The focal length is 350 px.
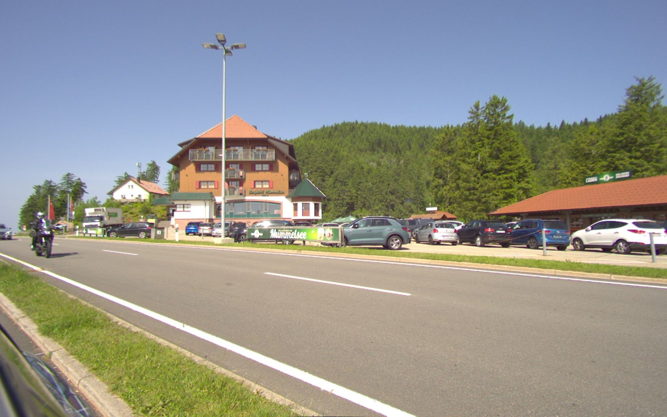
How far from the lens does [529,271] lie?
8261mm

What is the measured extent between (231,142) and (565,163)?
6405 centimetres

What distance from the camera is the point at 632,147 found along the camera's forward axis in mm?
51795

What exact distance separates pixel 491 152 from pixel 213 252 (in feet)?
159

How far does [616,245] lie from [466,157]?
42668 mm

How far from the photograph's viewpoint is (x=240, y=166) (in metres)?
58.7

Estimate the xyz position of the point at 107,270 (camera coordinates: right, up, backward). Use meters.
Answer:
(-6.20, -1.73, -9.75)

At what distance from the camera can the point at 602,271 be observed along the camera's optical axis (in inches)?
295

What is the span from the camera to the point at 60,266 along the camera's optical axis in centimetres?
1084

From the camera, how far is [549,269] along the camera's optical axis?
8.01 metres

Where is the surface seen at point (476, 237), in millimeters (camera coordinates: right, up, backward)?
(8705, -1698, -20370)

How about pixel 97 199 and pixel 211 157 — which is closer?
pixel 211 157

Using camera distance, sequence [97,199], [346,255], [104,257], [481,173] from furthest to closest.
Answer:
[97,199] → [481,173] → [104,257] → [346,255]

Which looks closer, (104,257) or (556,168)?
(104,257)

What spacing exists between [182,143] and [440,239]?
51.1 meters

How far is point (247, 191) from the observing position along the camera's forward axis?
5851 centimetres

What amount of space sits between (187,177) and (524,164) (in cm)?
5449

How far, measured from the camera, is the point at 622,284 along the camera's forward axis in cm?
665

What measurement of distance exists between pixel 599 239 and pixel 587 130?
63400 mm

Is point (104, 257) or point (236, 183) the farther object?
point (236, 183)

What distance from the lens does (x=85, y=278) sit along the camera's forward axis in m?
8.40

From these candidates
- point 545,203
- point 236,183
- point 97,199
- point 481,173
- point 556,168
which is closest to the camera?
point 545,203

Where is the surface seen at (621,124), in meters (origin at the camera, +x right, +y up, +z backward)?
(45.72, 12.61, -54.06)
